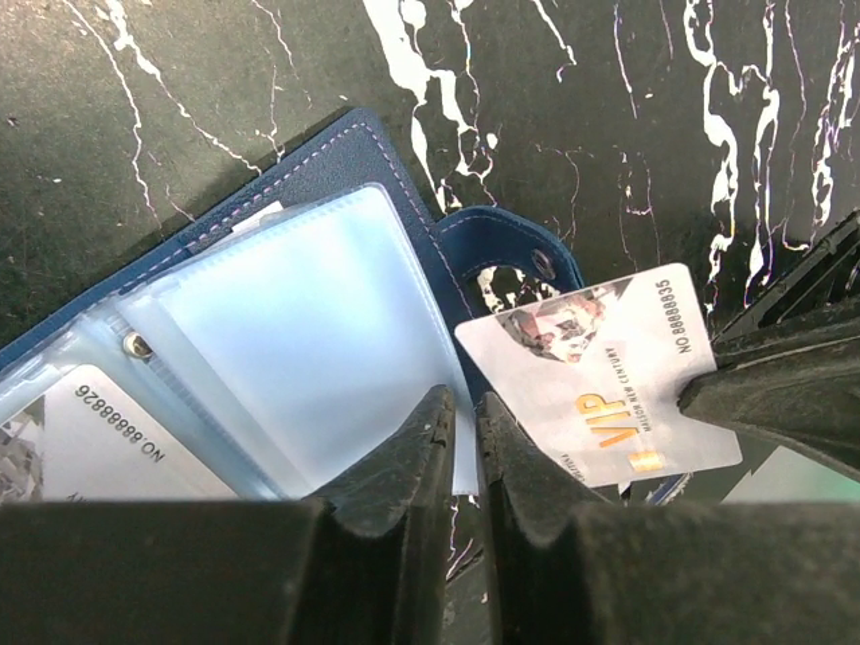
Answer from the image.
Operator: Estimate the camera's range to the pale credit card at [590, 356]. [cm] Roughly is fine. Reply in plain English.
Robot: It's about 14 cm away.
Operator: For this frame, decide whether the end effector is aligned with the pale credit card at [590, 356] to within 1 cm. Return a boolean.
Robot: False
